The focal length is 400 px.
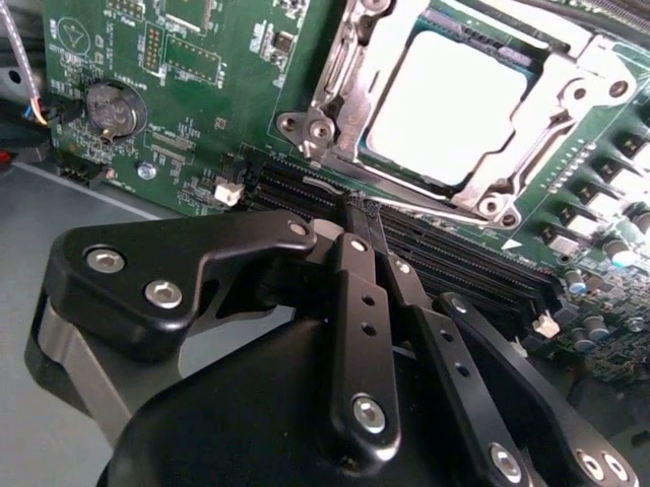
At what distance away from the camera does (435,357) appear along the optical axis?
0.09 m

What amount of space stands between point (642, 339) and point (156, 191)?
23.6 cm

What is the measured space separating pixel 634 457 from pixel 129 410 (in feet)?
0.66

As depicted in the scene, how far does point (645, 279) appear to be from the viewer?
16.7 centimetres

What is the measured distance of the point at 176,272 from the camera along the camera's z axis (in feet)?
0.25

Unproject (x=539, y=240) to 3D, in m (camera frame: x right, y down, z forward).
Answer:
(0.089, 0.000, 0.164)

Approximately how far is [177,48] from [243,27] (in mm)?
27

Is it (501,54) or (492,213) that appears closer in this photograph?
(501,54)

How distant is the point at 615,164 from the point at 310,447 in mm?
142

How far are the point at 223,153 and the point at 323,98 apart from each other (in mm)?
50

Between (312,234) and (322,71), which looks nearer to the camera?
(312,234)

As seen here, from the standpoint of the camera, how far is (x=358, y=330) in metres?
0.08

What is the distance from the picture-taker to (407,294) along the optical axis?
112mm

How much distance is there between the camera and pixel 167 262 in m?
0.08

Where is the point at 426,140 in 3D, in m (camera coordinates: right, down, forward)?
(0.035, -0.035, 0.139)

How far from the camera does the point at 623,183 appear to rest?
0.451 ft

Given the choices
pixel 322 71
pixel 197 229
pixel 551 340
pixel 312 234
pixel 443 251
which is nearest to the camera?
pixel 197 229

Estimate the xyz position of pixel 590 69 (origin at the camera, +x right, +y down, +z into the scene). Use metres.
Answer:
(0.082, -0.053, 0.123)

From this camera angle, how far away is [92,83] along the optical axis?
0.16m

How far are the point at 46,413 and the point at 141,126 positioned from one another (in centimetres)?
10.7

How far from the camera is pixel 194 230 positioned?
0.09m

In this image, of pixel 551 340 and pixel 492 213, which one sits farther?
pixel 551 340

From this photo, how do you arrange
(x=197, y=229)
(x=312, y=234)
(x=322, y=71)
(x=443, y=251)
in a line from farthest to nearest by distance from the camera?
(x=443, y=251) > (x=322, y=71) > (x=312, y=234) > (x=197, y=229)
